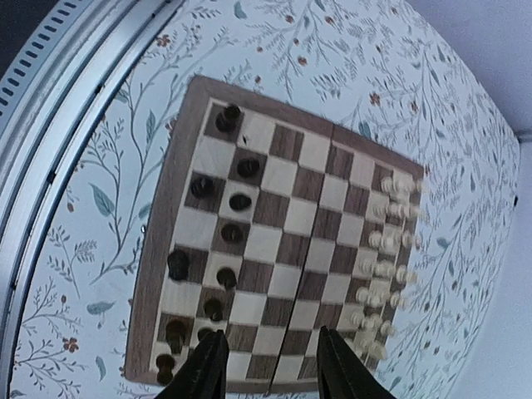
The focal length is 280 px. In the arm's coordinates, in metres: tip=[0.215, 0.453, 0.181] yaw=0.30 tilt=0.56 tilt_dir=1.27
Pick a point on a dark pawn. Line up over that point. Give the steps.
Dark pawn: at (178, 261)
Going straight down, the gripper lands at: (212, 263)
Offset right in the picture: about -0.029 m
Offset up in the picture: about 0.005 m
Picture right, in the arm's axes = (cos(yaw), sin(yaw)) = (cos(0.30), sin(0.30)) = (0.955, 0.296)
Picture up, in the arm's axes = (-sin(yaw), cos(yaw)) = (-0.296, 0.955)
Move = offset right * picture right + offset up * picture up = -0.029 * (0.955, 0.296) + 0.005 * (-0.296, 0.955) = (-0.029, -0.004) m
Goal = tip + move = (0.215, 0.453) + (-0.029, -0.004) = (0.186, 0.449) m
Length of the move = sqrt((-0.029)^2 + (-0.004)^2) = 0.029 m
Lined up before moving (within 0.02 m)? 0.029 >= 0.02, so no
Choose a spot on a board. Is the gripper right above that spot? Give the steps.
Board: at (314, 190)
Going straight down, the gripper lands at: (212, 263)
Offset right in the picture: about 0.096 m
Offset up in the picture: about 0.060 m
Picture right, in the arm's axes = (cos(yaw), sin(yaw)) = (cos(0.30), sin(0.30)) = (0.955, 0.296)
Picture up, in the arm's axes = (-sin(yaw), cos(yaw)) = (-0.296, 0.955)
Move = offset right * picture right + offset up * picture up = 0.096 * (0.955, 0.296) + 0.060 * (-0.296, 0.955) = (0.074, 0.086) m
Goal = tip + move = (0.215, 0.453) + (0.074, 0.086) = (0.289, 0.539) m
Length of the move = sqrt(0.074^2 + 0.086^2) = 0.113 m
Lined up (within 0.02 m)? 0.113 >= 0.02, so no
